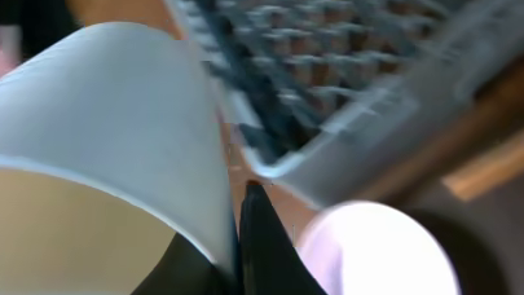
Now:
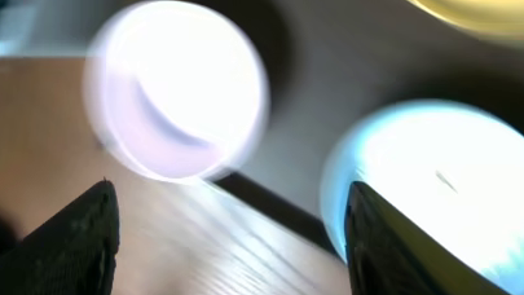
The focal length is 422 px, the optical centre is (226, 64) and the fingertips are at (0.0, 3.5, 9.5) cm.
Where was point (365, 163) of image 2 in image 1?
out of view
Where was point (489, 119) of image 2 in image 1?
out of view
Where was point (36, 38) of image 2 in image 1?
[290, 177]
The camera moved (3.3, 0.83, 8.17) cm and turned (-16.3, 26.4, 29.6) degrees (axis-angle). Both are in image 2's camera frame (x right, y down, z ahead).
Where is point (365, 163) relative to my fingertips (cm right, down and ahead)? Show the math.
Match in image 1: out of view, so can't triangulate
Estimated depth ≈ 27.8 cm
Right of the camera = (x − centre x) × depth ÷ focal length = (365 − 226) × 27.8 ÷ 422 = 9.2 cm
Down from the camera = (y − centre y) × depth ÷ focal length = (163 − 64) × 27.8 ÷ 422 = 6.5 cm
From the fingertips = (right, down, depth) − fingertips = (9.2, 6.5, 27.8) − (0.0, 3.5, 9.5) = (9.2, 3.0, 18.3) cm
Between the fingers? no
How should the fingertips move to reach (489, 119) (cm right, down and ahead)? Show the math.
Match in image 1: out of view, so can't triangulate
Estimated depth ≈ 23.9 cm
Right of the camera ≈ 15.1 cm
Down from the camera ≈ 3.2 cm
From the fingertips = (right, down, depth) − fingertips = (15.1, 3.2, 23.9) − (0.0, 3.5, 9.5) = (15.1, -0.3, 14.4) cm
Between the fingers? no
